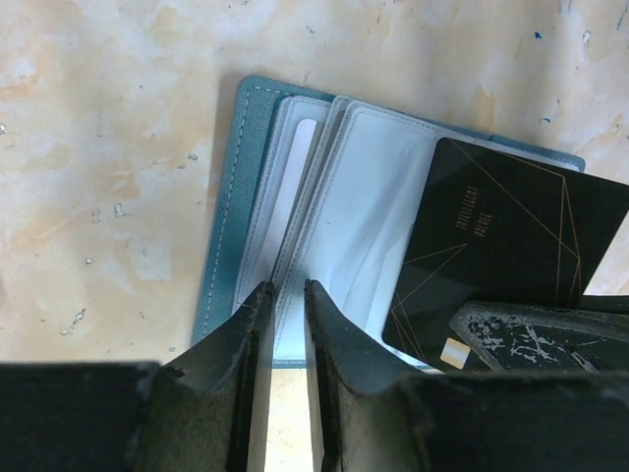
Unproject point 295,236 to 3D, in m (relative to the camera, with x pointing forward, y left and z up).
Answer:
(0.149, 0.007, 0.000)

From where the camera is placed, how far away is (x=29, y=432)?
0.029 m

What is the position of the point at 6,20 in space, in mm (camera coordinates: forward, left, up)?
(105, 80, 56)

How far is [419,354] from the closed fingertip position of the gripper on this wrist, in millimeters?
59

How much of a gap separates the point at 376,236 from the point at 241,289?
0.053 meters

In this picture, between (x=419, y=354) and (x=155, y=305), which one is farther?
(x=419, y=354)

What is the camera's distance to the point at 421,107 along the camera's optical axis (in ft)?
0.522

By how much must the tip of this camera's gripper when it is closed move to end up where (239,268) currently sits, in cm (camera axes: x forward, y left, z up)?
(0.0, 1.7, 0.8)

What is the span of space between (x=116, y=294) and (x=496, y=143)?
6.14 inches

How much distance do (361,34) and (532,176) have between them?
0.071 metres

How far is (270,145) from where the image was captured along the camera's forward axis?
0.138 m

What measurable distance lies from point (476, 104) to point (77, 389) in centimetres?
17.1

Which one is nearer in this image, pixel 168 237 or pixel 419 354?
pixel 168 237

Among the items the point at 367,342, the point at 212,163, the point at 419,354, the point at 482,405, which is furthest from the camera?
the point at 419,354

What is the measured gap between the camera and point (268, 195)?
0.143 meters

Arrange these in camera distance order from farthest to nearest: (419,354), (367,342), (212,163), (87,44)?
1. (419,354)
2. (212,163)
3. (87,44)
4. (367,342)

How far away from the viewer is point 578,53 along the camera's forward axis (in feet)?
0.589

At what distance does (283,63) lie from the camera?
13.5 centimetres

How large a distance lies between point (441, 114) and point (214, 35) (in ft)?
0.288

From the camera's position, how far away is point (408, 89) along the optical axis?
15.5 centimetres

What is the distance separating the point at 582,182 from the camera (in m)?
0.124

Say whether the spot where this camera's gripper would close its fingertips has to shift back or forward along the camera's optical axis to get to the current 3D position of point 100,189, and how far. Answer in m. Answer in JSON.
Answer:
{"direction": "back", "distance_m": 0.024}

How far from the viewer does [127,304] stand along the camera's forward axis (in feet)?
0.455

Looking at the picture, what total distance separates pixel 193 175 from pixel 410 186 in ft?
0.250

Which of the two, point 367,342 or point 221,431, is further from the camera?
point 367,342

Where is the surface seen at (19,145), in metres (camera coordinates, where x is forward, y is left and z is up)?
(0.113, 0.083, 0.026)

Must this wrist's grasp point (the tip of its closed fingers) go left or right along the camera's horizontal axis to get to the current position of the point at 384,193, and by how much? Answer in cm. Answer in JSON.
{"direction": "right", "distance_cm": 3.5}
